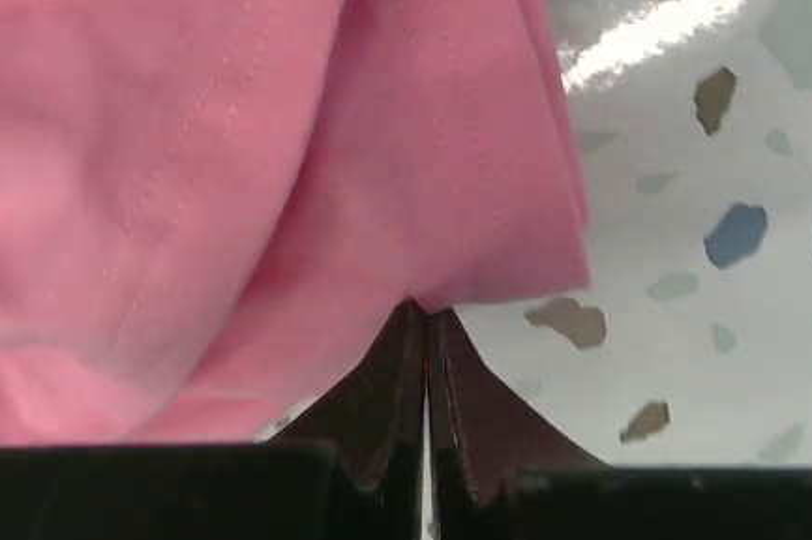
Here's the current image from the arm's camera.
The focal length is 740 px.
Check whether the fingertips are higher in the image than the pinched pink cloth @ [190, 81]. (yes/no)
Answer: no
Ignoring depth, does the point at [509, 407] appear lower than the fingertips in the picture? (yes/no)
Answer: yes
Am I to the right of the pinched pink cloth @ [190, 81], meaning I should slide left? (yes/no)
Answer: yes
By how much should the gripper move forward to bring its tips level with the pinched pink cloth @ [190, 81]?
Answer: 0.029m
